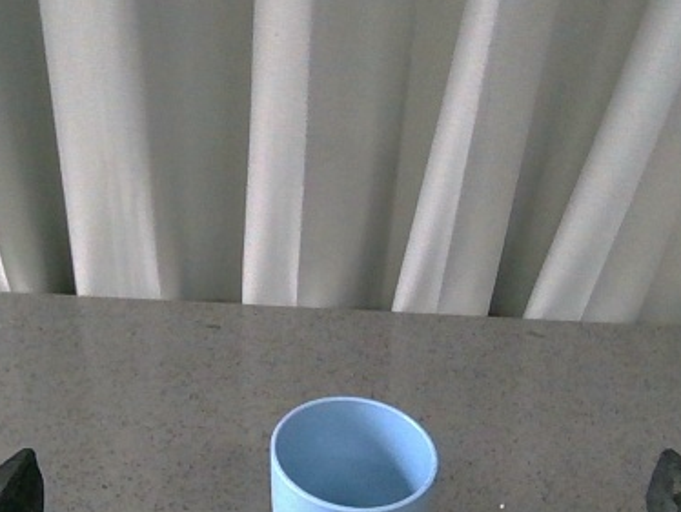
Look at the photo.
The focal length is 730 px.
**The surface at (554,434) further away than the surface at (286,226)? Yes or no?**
No

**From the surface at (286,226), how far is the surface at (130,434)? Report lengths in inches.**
8.7 inches

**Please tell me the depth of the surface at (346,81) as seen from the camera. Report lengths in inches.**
22.4 inches

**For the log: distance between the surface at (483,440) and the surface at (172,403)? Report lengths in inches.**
8.9 inches

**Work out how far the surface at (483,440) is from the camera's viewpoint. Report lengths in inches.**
20.3 inches

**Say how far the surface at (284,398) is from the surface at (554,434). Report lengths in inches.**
7.7 inches

